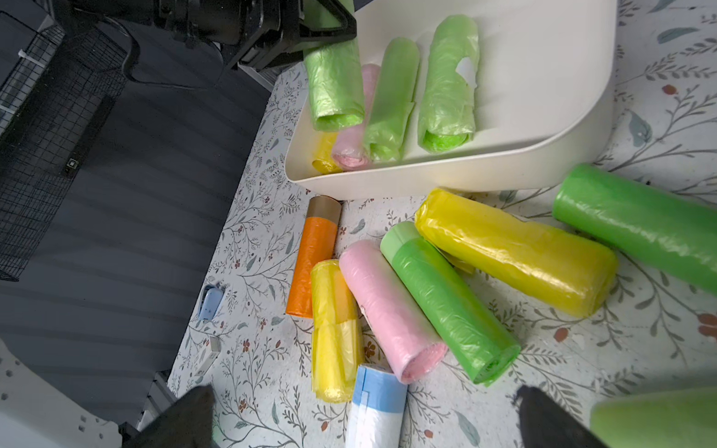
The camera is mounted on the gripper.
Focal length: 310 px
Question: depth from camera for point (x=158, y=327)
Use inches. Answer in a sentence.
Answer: It's 26.6 inches away.

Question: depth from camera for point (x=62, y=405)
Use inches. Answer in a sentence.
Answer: It's 12.8 inches away.

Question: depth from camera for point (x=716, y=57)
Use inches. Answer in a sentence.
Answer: It's 8.5 inches away.

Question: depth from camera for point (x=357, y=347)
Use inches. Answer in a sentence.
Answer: It's 11.8 inches away.

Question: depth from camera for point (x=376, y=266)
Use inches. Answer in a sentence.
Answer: It's 12.0 inches away.

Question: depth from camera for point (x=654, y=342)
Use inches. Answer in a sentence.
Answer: It's 7.3 inches away.

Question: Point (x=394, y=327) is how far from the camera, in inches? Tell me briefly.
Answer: About 10.2 inches.

